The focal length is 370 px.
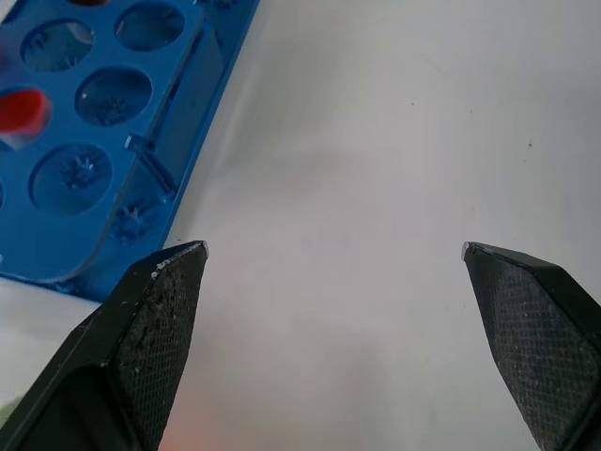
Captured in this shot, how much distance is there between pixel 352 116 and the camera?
7.28 inches

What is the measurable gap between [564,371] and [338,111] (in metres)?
0.151

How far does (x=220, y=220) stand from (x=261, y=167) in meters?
0.032

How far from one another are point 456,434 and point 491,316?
0.227ft

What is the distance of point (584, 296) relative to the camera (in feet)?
0.218

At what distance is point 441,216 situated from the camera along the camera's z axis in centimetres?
16.4

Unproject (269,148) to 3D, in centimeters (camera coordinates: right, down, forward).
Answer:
(-1.5, -3.8, 18.1)

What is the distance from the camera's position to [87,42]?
15.7 centimetres

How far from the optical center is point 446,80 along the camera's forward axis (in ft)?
0.624

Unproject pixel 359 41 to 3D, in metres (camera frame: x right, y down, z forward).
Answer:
(0.032, -0.102, 0.202)

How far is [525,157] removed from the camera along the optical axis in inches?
6.79

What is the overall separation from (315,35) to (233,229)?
0.121m

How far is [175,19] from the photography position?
0.517 ft

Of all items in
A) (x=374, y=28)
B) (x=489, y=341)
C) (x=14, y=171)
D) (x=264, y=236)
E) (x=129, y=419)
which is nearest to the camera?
(x=129, y=419)

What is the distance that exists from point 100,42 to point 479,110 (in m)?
0.174

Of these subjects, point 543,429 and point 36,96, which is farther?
point 36,96

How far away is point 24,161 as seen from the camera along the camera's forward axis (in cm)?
13.0

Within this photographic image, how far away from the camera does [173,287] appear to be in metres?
0.078

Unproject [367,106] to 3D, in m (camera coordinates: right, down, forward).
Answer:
(0.034, -0.061, 0.187)

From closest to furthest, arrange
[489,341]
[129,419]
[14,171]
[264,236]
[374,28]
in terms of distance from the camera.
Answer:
[129,419], [489,341], [14,171], [264,236], [374,28]

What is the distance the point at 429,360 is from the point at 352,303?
0.119 feet

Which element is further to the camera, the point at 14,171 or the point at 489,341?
the point at 14,171

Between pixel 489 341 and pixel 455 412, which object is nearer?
pixel 489 341
